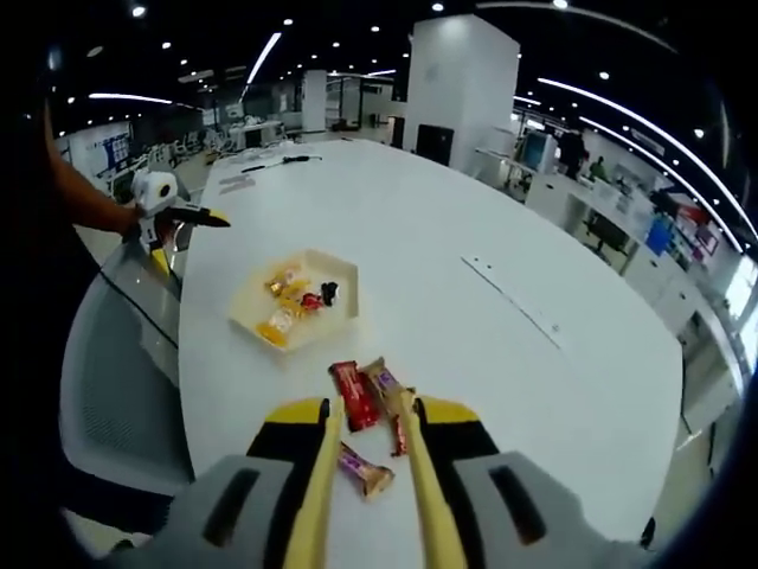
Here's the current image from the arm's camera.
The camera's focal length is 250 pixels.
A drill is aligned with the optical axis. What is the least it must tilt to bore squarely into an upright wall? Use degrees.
41°

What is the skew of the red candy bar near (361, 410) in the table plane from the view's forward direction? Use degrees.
26°

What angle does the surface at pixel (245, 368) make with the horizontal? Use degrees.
0°

